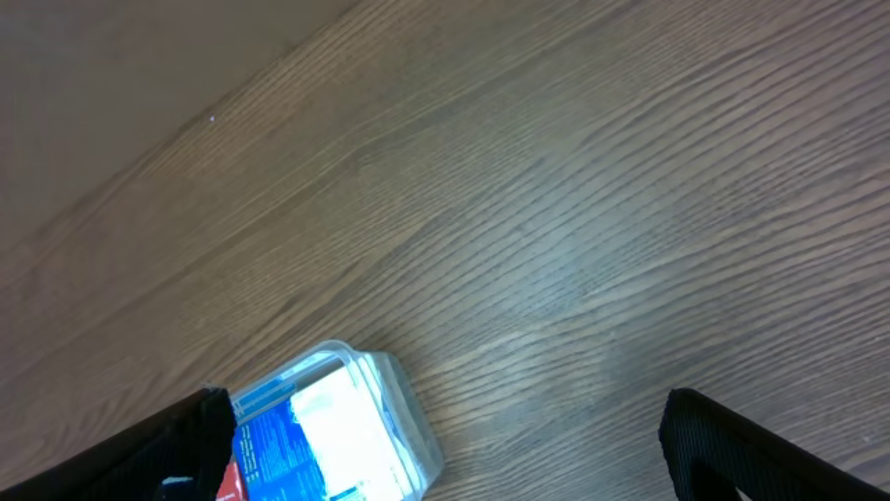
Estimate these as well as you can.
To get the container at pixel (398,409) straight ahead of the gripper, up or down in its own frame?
down

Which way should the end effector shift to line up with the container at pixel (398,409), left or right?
left

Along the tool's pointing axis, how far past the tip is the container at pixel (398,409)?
about 19.7 centimeters

